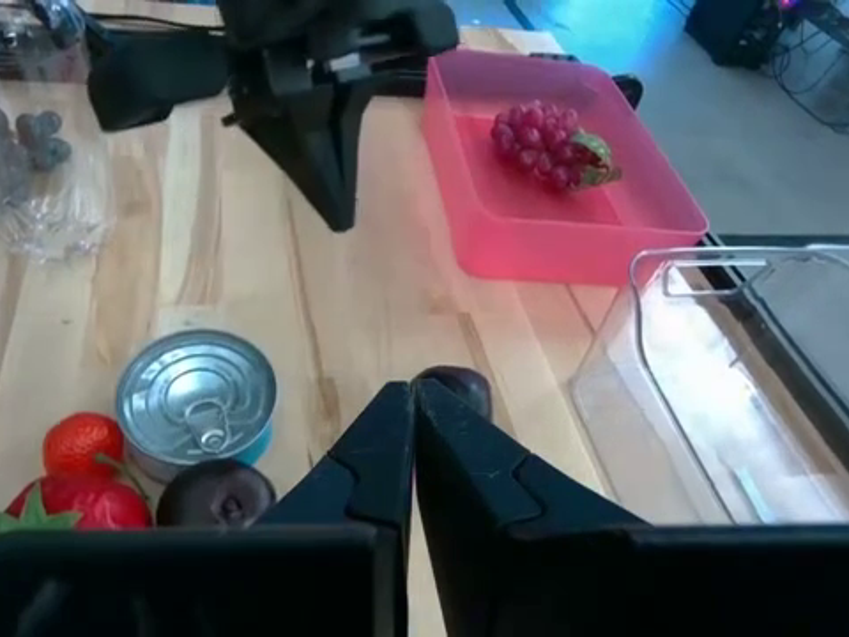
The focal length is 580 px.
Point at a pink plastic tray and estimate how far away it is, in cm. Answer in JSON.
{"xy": [531, 232], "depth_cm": 40.9}
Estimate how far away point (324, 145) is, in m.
0.278
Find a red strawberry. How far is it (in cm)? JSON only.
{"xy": [82, 503], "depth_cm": 23.9}
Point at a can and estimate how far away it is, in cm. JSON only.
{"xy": [197, 391], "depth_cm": 31.7}
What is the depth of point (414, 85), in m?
0.609
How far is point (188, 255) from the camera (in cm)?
42.1
